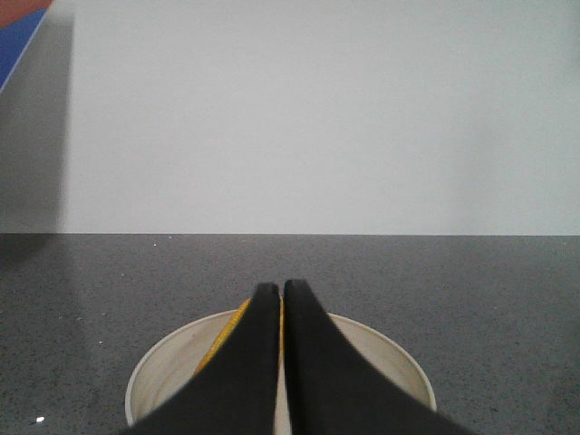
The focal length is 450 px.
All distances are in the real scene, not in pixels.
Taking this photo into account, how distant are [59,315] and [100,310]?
0.037m

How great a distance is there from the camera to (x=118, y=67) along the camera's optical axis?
0.608m

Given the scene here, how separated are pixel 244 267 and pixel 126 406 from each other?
0.988ft

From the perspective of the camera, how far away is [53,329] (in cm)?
41.6

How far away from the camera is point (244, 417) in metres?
0.060

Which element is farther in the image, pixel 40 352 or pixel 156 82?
pixel 156 82

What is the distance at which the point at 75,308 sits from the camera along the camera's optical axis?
455 millimetres

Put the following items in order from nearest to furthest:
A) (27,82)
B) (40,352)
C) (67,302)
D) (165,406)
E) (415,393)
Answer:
(165,406), (415,393), (40,352), (67,302), (27,82)

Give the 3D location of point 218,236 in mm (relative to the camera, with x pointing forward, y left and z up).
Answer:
(681, 91, -56)

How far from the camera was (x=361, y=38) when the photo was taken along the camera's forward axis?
0.630 metres

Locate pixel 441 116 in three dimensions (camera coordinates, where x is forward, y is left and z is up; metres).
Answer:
(0.664, -0.241, 0.123)

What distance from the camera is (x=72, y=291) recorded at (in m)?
0.490

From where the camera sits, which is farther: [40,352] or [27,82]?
[27,82]

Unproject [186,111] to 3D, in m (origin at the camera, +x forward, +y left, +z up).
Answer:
(0.635, 0.131, 0.124)

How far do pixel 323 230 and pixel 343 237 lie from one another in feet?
0.104

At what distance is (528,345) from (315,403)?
44.9 centimetres

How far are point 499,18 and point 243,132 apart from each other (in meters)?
0.400

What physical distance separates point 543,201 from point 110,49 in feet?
2.241

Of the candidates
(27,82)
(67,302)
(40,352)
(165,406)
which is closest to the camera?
(165,406)

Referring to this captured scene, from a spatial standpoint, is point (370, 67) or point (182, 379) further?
point (370, 67)

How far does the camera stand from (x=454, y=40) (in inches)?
25.25

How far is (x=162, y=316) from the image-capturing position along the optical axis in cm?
44.6

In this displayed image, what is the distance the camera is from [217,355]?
78 millimetres
